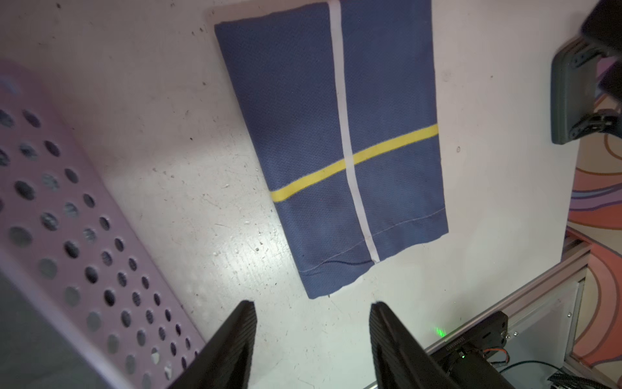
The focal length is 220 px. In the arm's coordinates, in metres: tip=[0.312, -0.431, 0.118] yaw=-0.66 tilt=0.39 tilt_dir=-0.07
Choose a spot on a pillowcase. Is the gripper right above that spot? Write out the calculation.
Pillowcase: pixel (336, 135)
Going straight down, the gripper lands at: (273, 226)
Error right in the picture ≈ 0.053 m
Error up in the picture ≈ 0.070 m
Picture right, in the arm's axes = (cos(yaw), sin(yaw)) = (cos(-0.66), sin(-0.66)) = (0.790, -0.613)
Picture up, in the arm's axes = (-sin(yaw), cos(yaw)) = (0.613, 0.790)
Move = error right × picture right + error up × picture up = 0.053 × (0.790, -0.613) + 0.070 × (0.613, 0.790) = (0.085, 0.023) m
New position = tip + move = (0.312, -0.431) + (0.085, 0.023) = (0.397, -0.408) m
Distance to move = √(0.085² + 0.023²) = 0.088 m
Lined up (within 0.02 m)? 0.088 ≥ 0.02, so no
